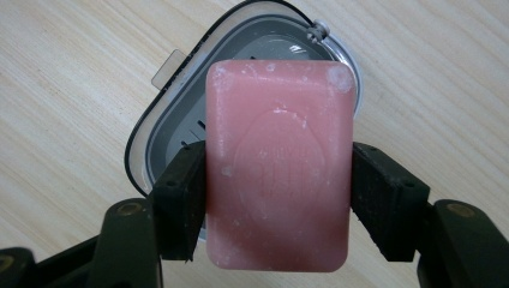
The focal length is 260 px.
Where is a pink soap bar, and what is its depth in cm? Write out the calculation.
Position in the image: (280, 102)
Edges: (280, 61), (280, 270)
Span in pixels = 270 - 61 = 209 px
Physical span: about 7.0 cm
Distance = focal length * physical span / span in pixels = 260 * 7.0 / 209 = 8.7 cm
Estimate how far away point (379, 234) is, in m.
0.08
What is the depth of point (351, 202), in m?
0.09
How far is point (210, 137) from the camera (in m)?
0.09
